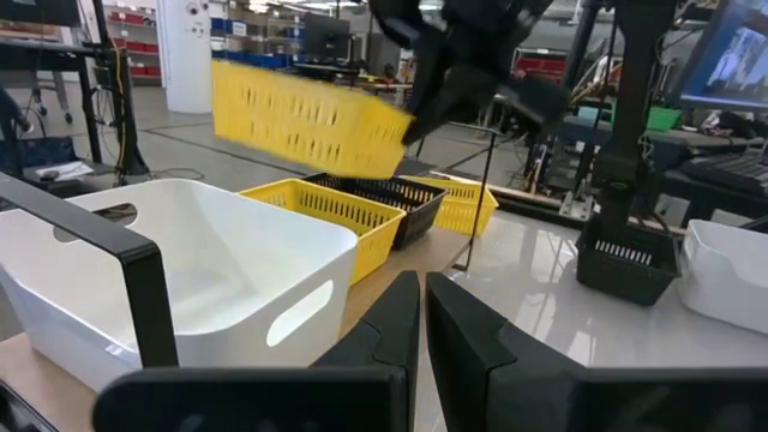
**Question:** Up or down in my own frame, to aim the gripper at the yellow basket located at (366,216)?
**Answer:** down

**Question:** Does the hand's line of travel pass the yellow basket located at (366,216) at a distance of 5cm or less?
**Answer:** no

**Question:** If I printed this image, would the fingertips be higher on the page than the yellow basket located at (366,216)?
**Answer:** no

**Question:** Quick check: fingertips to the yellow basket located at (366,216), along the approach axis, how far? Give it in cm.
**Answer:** 34.5

